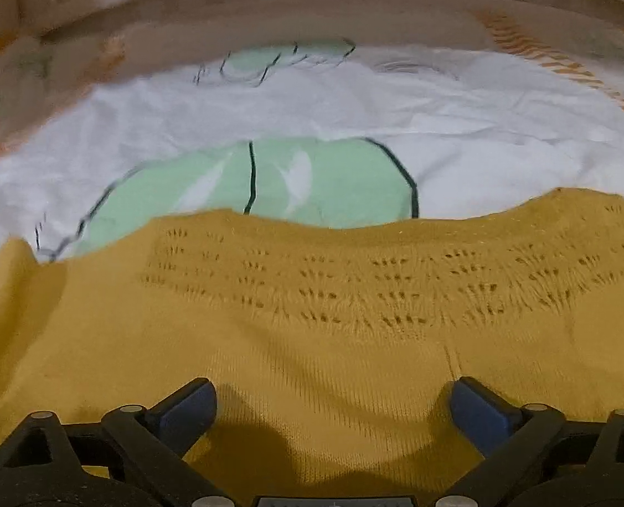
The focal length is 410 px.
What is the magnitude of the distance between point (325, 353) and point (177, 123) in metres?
0.322

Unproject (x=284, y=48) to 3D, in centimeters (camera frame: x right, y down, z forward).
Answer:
(-4.6, -32.7, 59.7)

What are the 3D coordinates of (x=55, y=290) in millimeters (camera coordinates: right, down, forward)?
(-141, 17, 194)

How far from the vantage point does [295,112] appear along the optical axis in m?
0.354

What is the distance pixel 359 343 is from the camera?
0.137 metres

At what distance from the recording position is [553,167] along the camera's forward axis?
0.736 feet

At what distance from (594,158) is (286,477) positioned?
10.95 inches

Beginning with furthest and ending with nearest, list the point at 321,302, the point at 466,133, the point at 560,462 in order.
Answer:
the point at 466,133
the point at 321,302
the point at 560,462

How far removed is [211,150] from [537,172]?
216mm

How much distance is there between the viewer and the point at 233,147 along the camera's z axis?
27.7 centimetres

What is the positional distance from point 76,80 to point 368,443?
84.3 cm

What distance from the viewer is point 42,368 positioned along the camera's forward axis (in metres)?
0.146

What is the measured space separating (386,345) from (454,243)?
0.215ft

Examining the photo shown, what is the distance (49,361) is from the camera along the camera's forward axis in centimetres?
14.9

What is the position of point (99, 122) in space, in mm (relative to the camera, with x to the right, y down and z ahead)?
(-255, -162, 432)

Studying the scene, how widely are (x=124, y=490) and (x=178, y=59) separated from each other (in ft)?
2.514

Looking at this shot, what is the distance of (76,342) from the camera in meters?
0.157

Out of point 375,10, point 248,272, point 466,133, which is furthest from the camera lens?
point 375,10

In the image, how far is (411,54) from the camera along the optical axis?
0.509m

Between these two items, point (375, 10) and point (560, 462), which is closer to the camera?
point (560, 462)

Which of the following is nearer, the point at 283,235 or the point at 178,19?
the point at 283,235

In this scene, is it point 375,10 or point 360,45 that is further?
point 375,10

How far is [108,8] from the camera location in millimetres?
793
